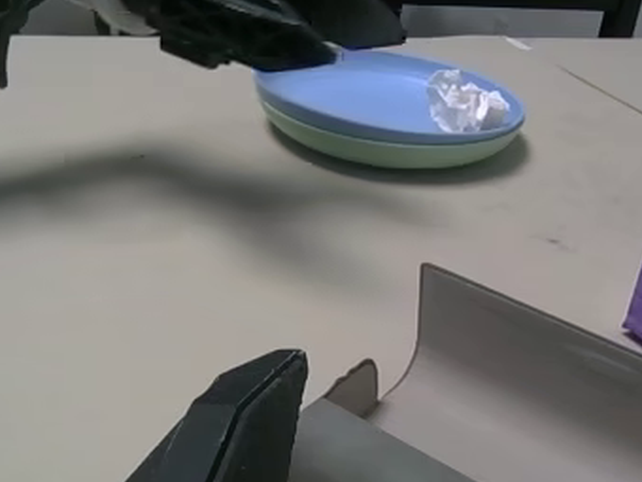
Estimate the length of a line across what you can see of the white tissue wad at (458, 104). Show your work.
True span ~ 5.3 cm
Edge pixels: (429, 87), (496, 126)
Span in pixels = sqrt((496 - 429)**2 + (126 - 87)**2) = 78 px
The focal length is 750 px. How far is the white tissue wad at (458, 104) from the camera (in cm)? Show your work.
Distance = focal length * true span / span in pixels = 750 * 5.3 / 78 = 51.0 cm
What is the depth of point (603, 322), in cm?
36.5
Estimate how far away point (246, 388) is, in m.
0.107
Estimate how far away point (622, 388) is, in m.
0.259
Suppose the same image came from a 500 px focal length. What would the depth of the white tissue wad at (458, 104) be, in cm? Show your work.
Distance = focal length * true span / span in pixels = 500 * 5.3 / 78 = 34.0 cm
